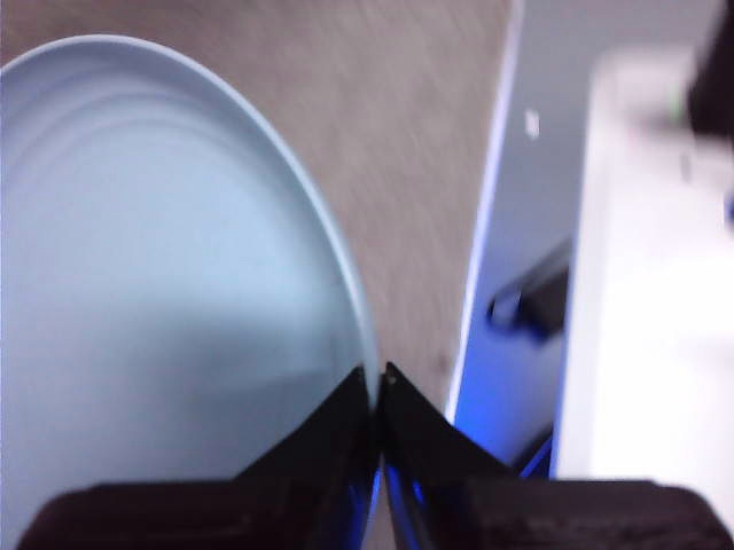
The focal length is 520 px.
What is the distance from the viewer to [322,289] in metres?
0.15

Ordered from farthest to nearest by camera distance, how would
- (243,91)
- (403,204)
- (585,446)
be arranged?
(243,91) → (403,204) → (585,446)

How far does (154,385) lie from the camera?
17.4 centimetres

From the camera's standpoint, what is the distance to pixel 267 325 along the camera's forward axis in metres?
0.16

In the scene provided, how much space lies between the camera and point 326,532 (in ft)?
0.25

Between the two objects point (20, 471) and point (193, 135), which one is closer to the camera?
point (193, 135)

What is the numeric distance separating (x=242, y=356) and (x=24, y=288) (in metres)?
0.09

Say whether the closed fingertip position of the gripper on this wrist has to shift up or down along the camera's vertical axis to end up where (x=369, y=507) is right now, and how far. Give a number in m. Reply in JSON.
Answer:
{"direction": "down", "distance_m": 0.026}

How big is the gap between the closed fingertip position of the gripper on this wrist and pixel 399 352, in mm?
155

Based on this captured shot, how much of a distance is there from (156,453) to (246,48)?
1.163 feet

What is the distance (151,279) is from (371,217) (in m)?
0.18

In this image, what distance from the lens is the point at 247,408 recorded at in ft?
0.53

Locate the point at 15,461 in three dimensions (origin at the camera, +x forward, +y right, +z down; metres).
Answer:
(0.190, -0.131, 0.068)

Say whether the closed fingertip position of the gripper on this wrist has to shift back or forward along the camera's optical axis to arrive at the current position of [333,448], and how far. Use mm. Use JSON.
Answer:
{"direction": "back", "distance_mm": 44}

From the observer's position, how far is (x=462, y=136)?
35.2cm

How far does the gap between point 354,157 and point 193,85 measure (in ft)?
0.68

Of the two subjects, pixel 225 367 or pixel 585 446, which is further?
pixel 585 446

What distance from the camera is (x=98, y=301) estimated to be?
0.585 ft

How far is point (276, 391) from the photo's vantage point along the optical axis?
157mm

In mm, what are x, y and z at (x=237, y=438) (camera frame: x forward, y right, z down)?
(163, -43, 51)

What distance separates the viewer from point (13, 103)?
0.546 ft

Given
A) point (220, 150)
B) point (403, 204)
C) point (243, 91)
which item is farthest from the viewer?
point (243, 91)

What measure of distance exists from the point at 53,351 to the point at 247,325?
0.08 metres

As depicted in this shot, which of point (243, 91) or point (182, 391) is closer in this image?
point (182, 391)

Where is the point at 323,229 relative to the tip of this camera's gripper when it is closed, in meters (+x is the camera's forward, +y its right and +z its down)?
(0.014, -0.015, -0.040)

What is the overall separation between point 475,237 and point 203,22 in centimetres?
31.9

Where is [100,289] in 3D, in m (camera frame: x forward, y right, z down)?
(0.178, -0.093, 0.005)
